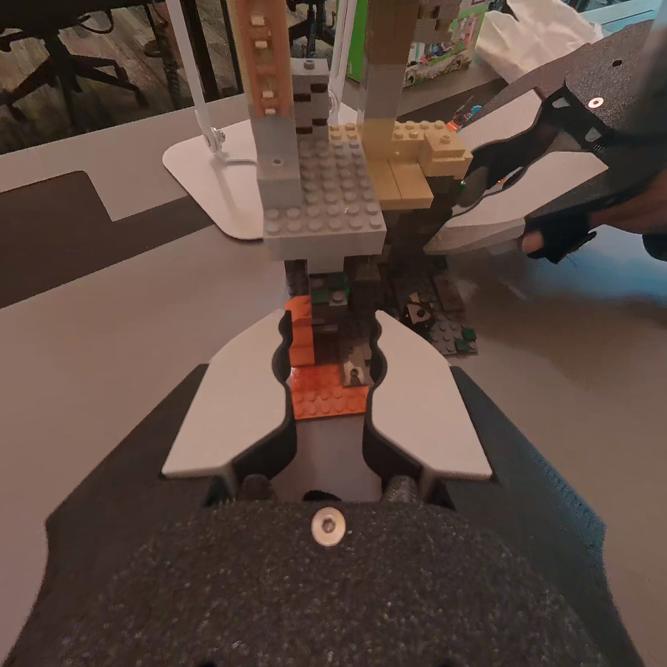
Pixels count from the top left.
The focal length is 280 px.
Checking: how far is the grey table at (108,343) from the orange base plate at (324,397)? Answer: Around 5.9 inches.
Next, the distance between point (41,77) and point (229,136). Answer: Around 85.8 inches.
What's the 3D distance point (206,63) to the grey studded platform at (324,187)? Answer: Around 73.9 inches.
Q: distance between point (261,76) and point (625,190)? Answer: Around 6.8 inches.
